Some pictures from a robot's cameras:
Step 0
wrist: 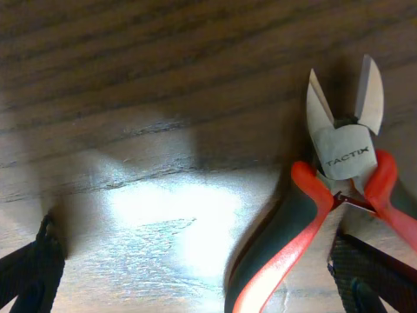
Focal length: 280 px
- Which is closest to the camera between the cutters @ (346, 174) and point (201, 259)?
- The cutters @ (346, 174)
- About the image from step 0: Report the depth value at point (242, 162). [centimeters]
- About 8.0 centimeters
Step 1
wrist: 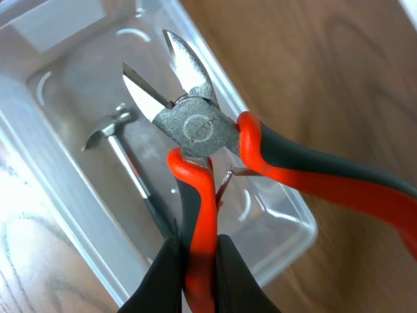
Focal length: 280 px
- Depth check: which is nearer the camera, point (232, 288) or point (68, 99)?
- Point (232, 288)
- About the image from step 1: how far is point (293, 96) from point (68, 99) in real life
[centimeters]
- About 27.6 centimeters
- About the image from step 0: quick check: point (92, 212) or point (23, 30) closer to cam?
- Point (23, 30)
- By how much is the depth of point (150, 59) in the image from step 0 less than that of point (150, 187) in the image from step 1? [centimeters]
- 26.7 centimeters
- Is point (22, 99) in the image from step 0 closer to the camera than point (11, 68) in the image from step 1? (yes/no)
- Yes
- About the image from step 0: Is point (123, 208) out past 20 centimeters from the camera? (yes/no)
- No
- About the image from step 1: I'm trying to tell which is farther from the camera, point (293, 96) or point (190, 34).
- Point (293, 96)
